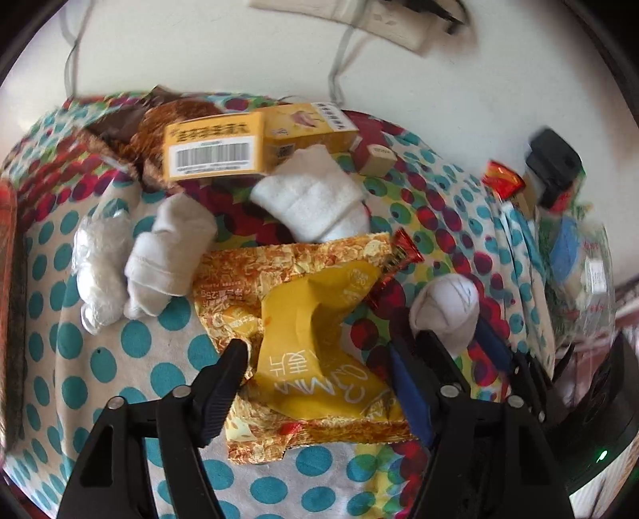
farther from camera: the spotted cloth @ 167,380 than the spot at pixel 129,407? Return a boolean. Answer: true
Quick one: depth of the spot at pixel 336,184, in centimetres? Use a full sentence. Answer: The z-distance from the camera to the spot at pixel 336,184 is 14.0 centimetres.
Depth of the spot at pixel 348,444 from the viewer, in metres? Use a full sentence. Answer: The range from the camera to the spot at pixel 348,444 is 0.138 metres.
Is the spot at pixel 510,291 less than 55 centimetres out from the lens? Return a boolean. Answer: true
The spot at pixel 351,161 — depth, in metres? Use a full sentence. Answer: Seen from the camera, the spot at pixel 351,161 lies at a depth of 0.221 metres.
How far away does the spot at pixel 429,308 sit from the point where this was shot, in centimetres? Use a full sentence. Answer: From the lens, the spot at pixel 429,308 is about 15.8 centimetres away.
